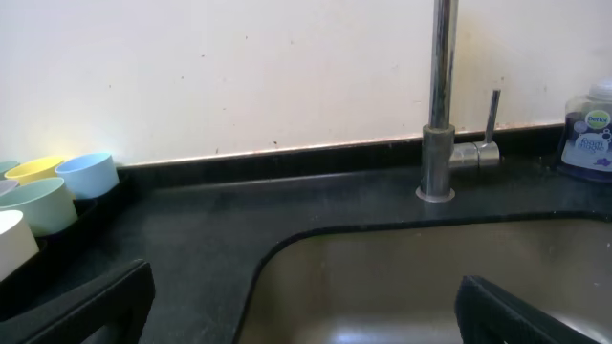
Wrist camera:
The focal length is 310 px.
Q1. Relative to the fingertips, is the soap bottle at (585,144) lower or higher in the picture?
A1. In the picture, the soap bottle at (585,144) appears higher than the fingertips.

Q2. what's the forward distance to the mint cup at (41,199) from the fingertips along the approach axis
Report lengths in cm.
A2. Something like 24.2 centimetres.

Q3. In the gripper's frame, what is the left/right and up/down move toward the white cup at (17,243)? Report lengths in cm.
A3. The in-plane displacement from the gripper axis to the white cup at (17,243) amounts to 31.2 centimetres left and 14.9 centimetres down.

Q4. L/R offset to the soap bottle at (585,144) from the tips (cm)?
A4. From here, 33.1 centimetres right.

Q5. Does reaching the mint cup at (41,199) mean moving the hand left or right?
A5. That's left.

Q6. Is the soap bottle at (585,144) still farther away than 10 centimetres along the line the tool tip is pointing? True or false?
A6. True.

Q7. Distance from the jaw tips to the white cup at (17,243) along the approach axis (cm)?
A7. Approximately 18.1 centimetres.

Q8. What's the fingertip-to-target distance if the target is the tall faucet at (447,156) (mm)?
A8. The fingertips are 314 millimetres from the tall faucet at (447,156).

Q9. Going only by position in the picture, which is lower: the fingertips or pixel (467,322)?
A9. Pixel (467,322) is lower in the picture.

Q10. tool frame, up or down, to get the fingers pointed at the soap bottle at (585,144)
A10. In the gripper's frame, pointing straight at the soap bottle at (585,144) requires the gripper to move down.

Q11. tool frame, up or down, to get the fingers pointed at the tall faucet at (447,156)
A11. For pointing at the tall faucet at (447,156), the required vertical shift in the gripper frame is down.

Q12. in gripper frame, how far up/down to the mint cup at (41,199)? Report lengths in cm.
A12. The up/down offset of the mint cup at (41,199) from the tool axis, in the gripper frame, is 13.3 centimetres down.

